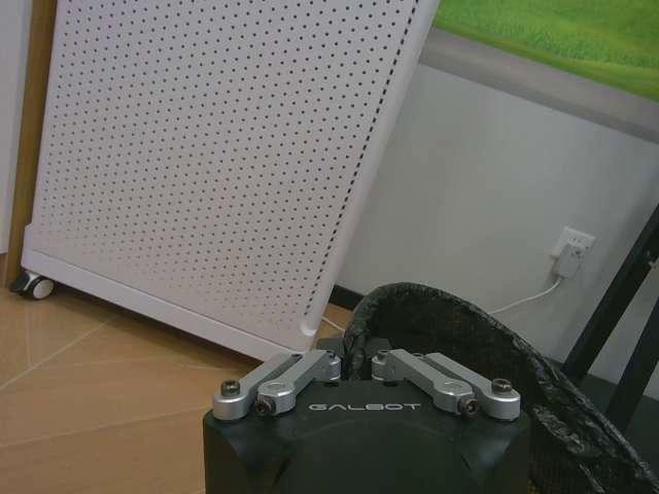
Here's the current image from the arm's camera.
- Please identify which of pixel <465, 181> and pixel <87, 77> is nearest the camera.
[A] pixel <87, 77>
[B] pixel <465, 181>
- A
- Please identify which of pixel <546, 67> and pixel <265, 179> is nearest the camera.
[A] pixel <546, 67>
[B] pixel <265, 179>
- B
- Please identify which of pixel <391, 224> and pixel <87, 281> is nearest the camera.
[A] pixel <391, 224>
[B] pixel <87, 281>
- B
- Please report the distance between the lens and pixel <296, 99>.
[A] 41 cm
[B] 60 cm
- B
